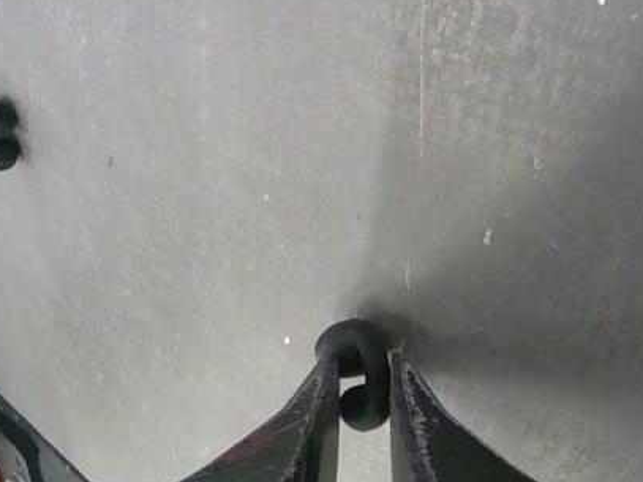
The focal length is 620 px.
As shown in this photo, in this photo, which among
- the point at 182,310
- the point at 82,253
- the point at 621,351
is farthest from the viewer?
the point at 82,253

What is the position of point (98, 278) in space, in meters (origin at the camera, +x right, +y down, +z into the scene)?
(-0.086, 0.015, 0.250)

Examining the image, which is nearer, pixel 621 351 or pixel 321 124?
pixel 621 351

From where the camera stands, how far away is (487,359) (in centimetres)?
13.4

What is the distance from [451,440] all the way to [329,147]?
77 millimetres

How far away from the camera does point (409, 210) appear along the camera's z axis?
0.444ft

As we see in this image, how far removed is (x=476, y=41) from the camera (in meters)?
0.113

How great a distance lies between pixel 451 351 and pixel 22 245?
222 millimetres

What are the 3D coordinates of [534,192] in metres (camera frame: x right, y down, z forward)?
(0.040, -0.009, 0.114)

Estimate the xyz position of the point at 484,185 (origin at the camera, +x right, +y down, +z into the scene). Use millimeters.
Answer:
(32, -11, 121)

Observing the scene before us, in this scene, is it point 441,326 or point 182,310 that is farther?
point 182,310

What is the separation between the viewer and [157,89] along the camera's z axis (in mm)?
182

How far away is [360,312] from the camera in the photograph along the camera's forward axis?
6.17 inches

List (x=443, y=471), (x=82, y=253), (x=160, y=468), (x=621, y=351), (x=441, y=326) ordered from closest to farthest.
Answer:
(x=443, y=471) → (x=621, y=351) → (x=441, y=326) → (x=82, y=253) → (x=160, y=468)

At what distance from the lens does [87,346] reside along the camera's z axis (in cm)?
28.4

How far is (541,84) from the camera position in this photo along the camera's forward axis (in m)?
0.107

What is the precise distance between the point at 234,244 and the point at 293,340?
1.28 inches

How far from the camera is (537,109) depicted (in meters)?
0.109

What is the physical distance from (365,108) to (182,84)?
2.46 inches

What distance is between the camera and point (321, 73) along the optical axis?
140 mm

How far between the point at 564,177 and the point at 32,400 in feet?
1.152

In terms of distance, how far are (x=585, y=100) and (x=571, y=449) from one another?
74 mm

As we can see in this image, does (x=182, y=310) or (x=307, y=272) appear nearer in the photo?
(x=307, y=272)
